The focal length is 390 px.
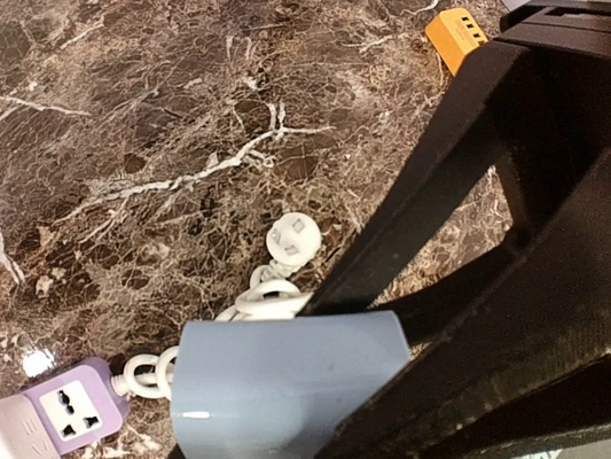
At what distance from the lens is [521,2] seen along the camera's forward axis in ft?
1.53

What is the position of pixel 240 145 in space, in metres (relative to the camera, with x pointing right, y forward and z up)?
(-0.050, 0.293, 0.064)

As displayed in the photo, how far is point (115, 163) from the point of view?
26.4 cm

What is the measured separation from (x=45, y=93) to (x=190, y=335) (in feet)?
0.95

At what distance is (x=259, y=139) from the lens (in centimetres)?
29.9

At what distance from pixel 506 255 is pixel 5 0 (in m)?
0.43

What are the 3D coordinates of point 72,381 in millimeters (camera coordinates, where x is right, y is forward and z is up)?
(-146, 205, -97)

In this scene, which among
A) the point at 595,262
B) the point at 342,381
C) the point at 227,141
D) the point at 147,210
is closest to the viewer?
the point at 595,262

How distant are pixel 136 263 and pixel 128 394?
3.69 inches

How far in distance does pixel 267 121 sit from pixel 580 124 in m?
0.26

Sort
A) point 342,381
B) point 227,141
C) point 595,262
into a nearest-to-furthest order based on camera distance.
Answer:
point 595,262
point 342,381
point 227,141

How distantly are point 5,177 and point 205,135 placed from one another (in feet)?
0.54

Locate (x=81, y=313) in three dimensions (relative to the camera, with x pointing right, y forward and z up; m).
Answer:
(-0.156, 0.241, -0.060)

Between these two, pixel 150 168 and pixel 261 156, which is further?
pixel 261 156

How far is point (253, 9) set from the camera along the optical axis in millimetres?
317

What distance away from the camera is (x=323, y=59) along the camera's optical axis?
32.9cm

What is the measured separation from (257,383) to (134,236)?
230 millimetres

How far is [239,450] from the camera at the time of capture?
6.0 cm

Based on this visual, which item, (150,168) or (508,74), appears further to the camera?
(150,168)

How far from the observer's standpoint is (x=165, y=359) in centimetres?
23.2

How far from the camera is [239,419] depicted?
0.06m

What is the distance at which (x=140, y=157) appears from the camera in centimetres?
27.0

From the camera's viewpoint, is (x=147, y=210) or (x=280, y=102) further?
(x=280, y=102)
